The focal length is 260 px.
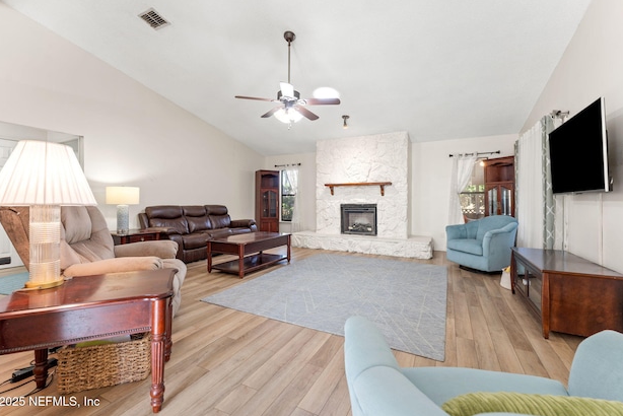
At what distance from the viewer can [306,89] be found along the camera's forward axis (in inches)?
166

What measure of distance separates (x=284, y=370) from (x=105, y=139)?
4615mm

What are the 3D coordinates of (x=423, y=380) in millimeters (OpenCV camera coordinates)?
(380, 586, 904)

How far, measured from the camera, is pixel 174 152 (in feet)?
17.3

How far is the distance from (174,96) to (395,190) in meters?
4.72

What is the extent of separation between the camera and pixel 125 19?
3312 millimetres

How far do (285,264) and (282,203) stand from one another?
3.21 meters

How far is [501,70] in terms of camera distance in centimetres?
339

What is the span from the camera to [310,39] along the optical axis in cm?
318

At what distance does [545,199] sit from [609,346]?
3224mm

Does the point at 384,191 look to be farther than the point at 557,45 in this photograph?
Yes

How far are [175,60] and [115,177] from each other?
2140 mm

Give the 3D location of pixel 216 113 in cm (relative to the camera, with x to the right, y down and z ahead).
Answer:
(-196, -196, 545)

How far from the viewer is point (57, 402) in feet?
4.67

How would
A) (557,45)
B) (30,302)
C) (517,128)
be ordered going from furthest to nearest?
(517,128), (557,45), (30,302)

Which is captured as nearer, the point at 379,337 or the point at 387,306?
the point at 379,337

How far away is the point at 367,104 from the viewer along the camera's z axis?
4518 millimetres

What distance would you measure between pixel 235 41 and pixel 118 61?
2.19 meters

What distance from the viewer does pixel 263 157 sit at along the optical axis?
25.3 ft

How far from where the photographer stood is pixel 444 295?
292cm

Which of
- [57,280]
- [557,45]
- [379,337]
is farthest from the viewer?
[557,45]

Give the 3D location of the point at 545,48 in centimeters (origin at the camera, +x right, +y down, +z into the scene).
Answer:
(266, -182, 297)

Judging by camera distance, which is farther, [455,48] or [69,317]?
[455,48]
